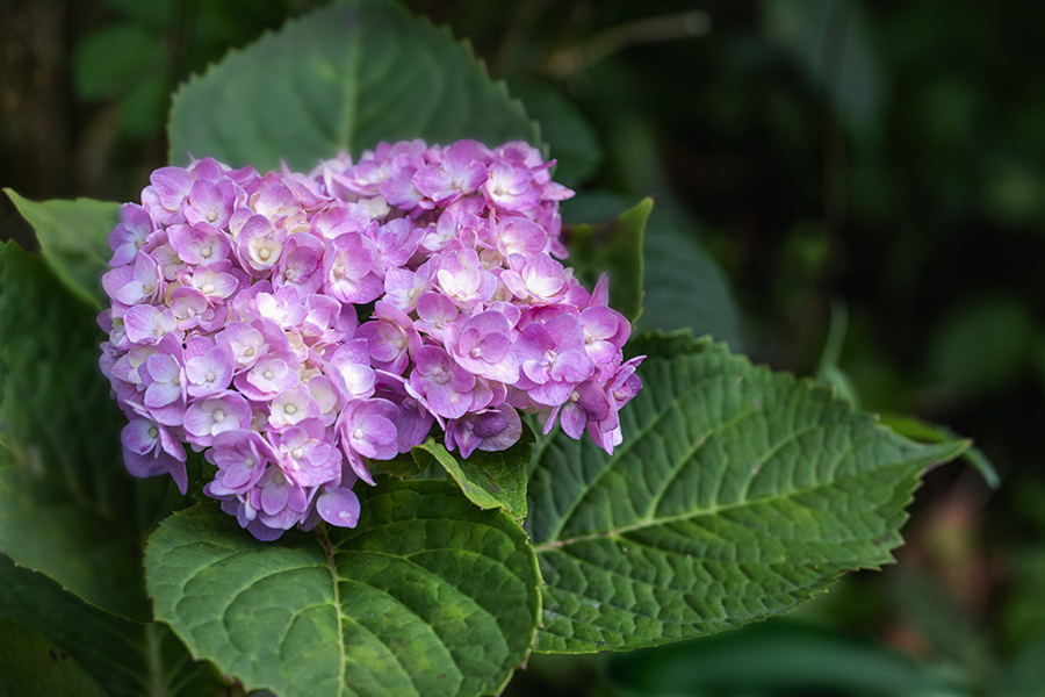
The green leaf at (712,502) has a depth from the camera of 39 centimeters.
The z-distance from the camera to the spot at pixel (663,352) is 40 centimeters.
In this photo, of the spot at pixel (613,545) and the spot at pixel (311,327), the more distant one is the spot at pixel (613,545).
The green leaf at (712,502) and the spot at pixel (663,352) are 5 centimeters apart.
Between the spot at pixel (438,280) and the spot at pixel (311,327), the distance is 3 centimeters.
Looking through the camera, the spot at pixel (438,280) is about 32 centimeters away.
